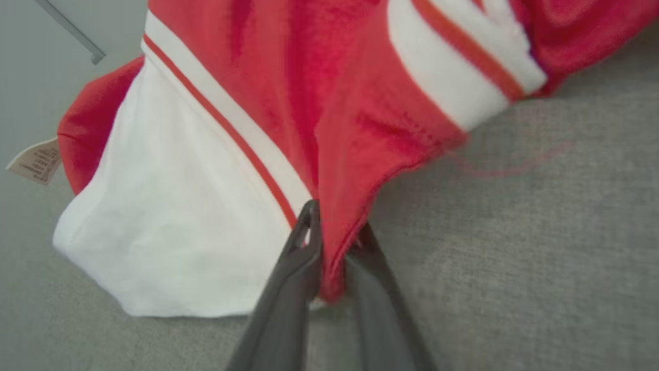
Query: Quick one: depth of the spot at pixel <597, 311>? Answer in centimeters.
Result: Maybe 7.8 cm.
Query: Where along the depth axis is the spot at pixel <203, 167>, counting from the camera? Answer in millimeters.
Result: Its depth is about 119 mm.
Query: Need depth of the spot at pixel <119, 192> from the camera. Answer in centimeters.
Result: 12.3 cm or so.
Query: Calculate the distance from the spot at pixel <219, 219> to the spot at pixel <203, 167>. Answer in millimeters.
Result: Around 21 mm, point to point.
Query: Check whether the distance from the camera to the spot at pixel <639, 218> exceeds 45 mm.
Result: Yes.
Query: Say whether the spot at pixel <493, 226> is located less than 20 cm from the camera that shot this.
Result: Yes.
